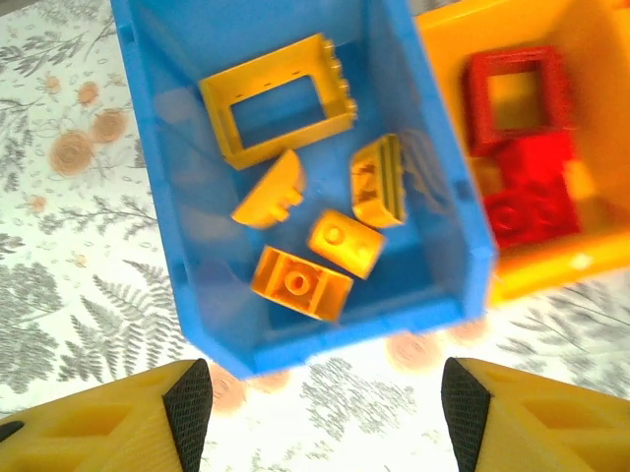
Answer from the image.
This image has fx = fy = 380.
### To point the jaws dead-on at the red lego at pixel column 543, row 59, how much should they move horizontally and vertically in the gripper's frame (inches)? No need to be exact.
6in to the right; 3in up

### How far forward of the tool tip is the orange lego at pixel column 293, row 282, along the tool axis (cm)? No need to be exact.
roughly 14cm

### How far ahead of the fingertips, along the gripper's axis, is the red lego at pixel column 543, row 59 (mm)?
roughly 212mm

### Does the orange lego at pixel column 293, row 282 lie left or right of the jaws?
left

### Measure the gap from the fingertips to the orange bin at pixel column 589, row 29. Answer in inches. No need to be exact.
roughly 10in

